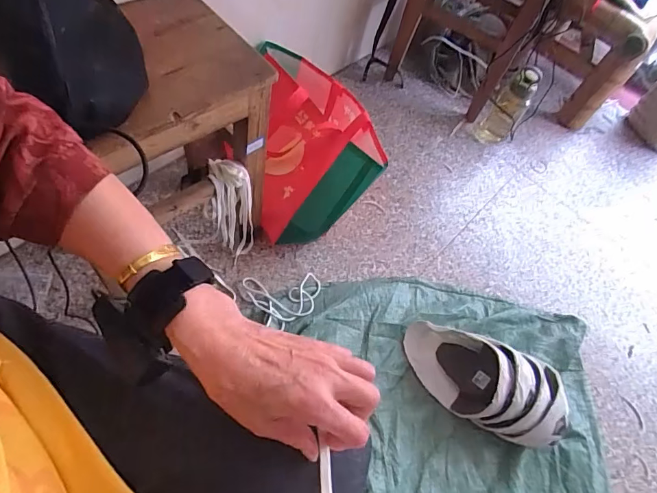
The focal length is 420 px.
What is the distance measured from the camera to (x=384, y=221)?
1.023m

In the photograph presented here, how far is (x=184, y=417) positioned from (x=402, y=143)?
0.983 metres

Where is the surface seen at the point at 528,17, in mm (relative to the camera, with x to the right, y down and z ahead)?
(437, -500, 926)

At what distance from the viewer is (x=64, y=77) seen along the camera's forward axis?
44.9 cm

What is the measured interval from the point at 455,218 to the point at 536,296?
0.257 meters

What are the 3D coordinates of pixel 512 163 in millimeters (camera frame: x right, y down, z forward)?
(503, -228, 1157)

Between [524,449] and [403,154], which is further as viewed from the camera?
[403,154]

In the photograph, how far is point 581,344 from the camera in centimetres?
87.6

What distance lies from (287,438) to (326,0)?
1.182 m

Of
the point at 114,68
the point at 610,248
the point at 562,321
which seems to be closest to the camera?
the point at 114,68

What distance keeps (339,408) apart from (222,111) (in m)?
0.418

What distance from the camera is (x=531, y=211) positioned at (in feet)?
3.508

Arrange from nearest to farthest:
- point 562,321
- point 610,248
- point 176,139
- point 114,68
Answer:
point 114,68
point 176,139
point 562,321
point 610,248

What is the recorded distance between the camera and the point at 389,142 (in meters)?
1.158

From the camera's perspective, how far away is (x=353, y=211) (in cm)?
102.0

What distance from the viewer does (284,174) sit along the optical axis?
953mm

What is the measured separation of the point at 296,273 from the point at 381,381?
28.3cm

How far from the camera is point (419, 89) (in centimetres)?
130.2

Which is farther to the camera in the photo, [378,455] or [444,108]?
[444,108]

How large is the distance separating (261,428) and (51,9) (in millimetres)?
485

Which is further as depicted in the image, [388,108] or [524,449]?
[388,108]

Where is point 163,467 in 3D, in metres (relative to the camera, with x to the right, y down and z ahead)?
(-0.124, 0.165, 0.318)

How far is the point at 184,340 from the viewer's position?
283mm
